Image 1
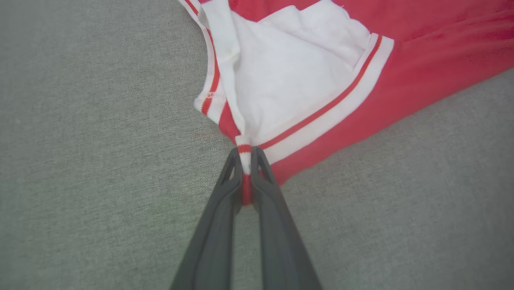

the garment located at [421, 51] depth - 162 millimetres
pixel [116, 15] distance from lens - 197 millimetres
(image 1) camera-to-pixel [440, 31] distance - 171 millimetres
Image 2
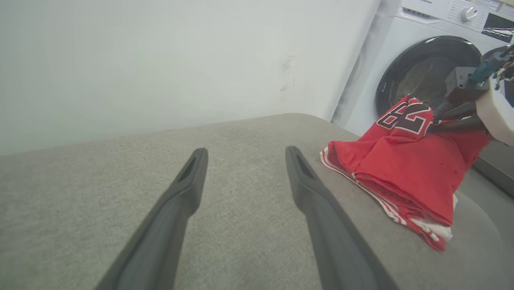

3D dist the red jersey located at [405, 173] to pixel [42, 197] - 431 millimetres
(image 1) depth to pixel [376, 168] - 136 millimetres
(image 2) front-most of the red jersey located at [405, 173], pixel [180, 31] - The red jersey located at [405, 173]
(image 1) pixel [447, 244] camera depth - 123 millimetres
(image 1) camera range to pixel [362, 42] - 163 millimetres
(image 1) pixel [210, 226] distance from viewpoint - 63 millimetres
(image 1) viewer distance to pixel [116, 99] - 156 millimetres
